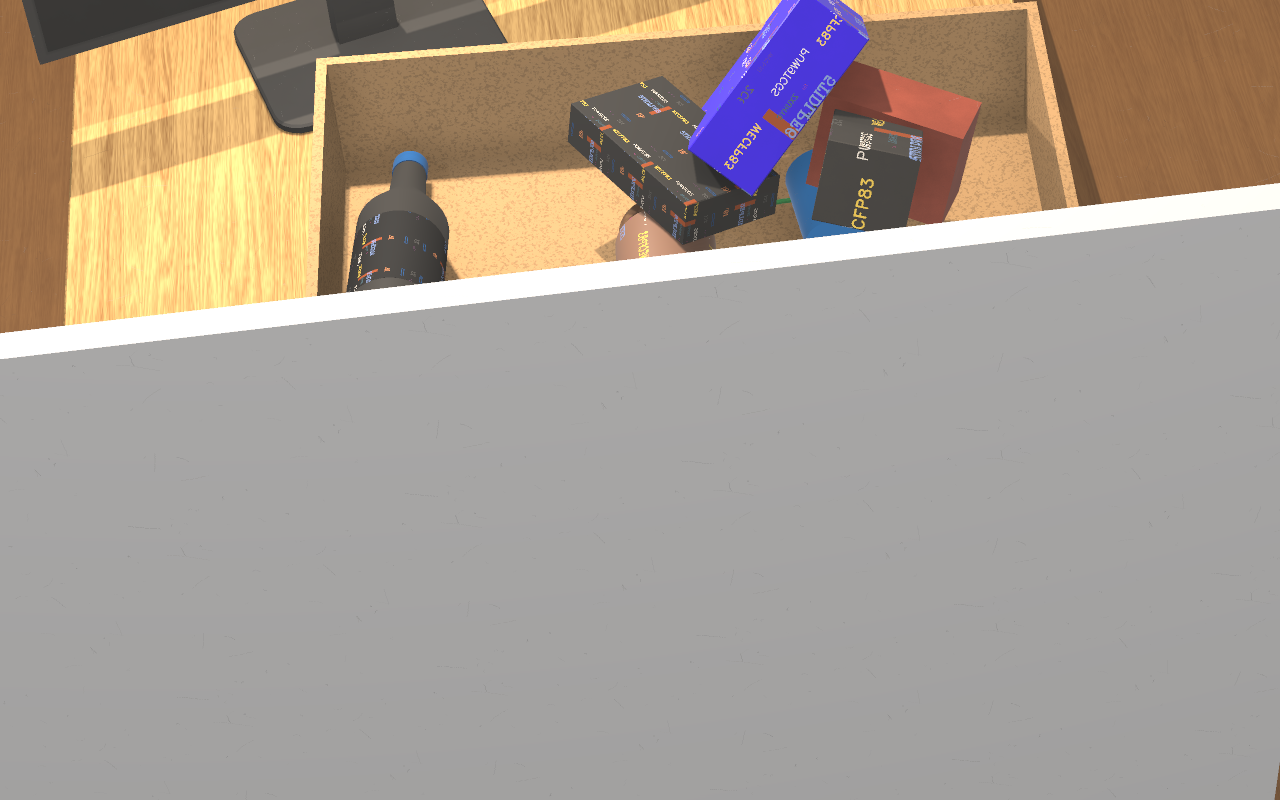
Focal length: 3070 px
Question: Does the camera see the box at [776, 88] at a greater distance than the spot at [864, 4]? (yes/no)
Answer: no

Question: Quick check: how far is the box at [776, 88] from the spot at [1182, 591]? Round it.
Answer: 2 feet or so.

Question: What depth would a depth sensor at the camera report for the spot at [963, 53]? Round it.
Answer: About 8 feet from the camera.

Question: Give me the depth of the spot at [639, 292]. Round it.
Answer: Roughly 5 feet.

